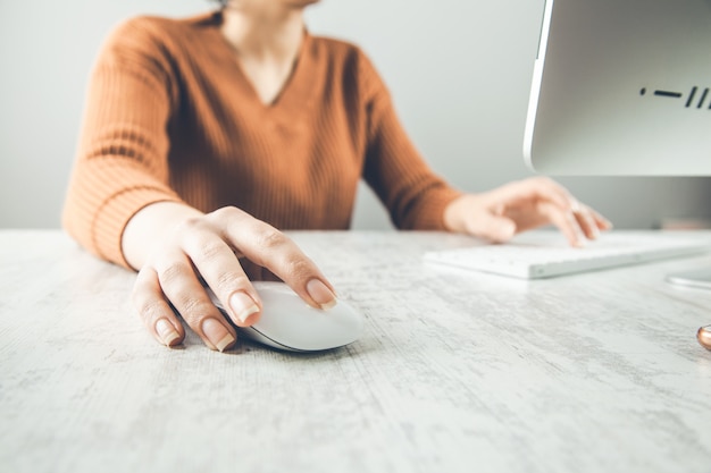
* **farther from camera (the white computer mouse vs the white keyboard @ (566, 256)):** The white keyboard
